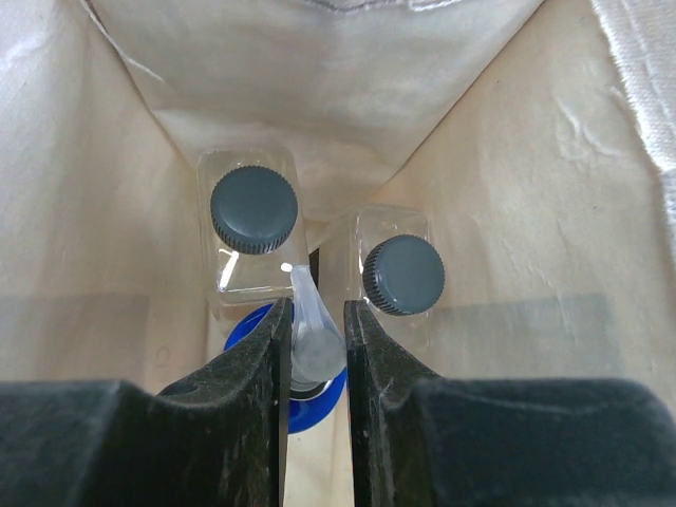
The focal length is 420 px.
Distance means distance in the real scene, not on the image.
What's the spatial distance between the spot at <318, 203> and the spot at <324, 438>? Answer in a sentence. The distance is about 7.3 inches.
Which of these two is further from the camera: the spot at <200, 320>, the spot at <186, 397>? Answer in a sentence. The spot at <200, 320> is deeper.
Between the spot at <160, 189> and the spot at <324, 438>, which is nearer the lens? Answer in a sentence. It's the spot at <160, 189>.
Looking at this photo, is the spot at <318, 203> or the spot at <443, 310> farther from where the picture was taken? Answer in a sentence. The spot at <318, 203> lies farther out.
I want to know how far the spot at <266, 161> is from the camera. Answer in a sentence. It's 7.8 inches away.
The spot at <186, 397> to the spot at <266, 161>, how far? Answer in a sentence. I'd say 5.8 inches.
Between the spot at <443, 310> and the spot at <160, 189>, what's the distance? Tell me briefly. Straight line: 5.8 inches.
